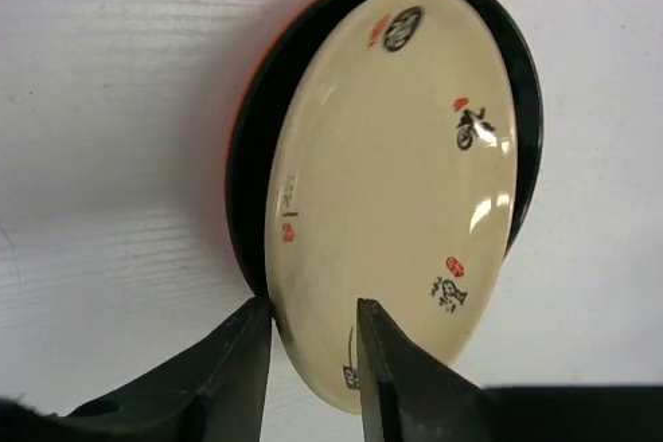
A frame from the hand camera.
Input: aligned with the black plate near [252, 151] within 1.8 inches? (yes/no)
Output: Yes
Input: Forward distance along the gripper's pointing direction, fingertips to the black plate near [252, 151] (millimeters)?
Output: 47 millimeters
